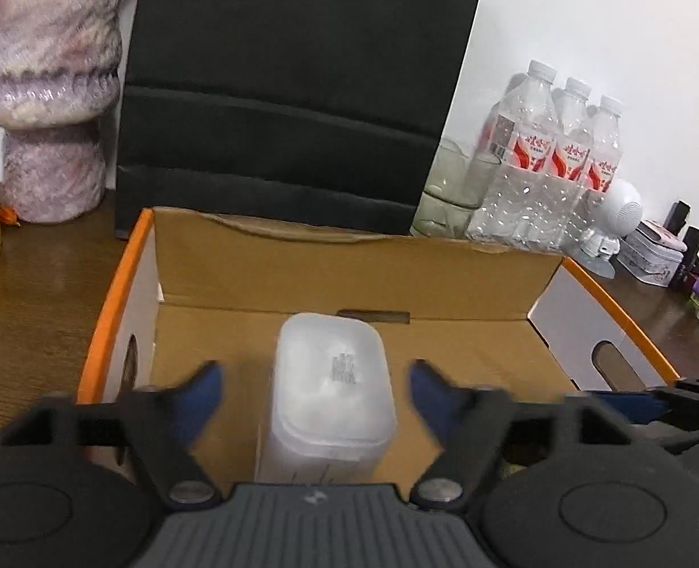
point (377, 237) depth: 0.28 metres.
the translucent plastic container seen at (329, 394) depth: 0.14 metres.
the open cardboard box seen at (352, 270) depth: 0.30 metres.
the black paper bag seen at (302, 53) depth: 0.28 metres.
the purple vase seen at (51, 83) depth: 0.24 metres.
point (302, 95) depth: 0.30 metres.
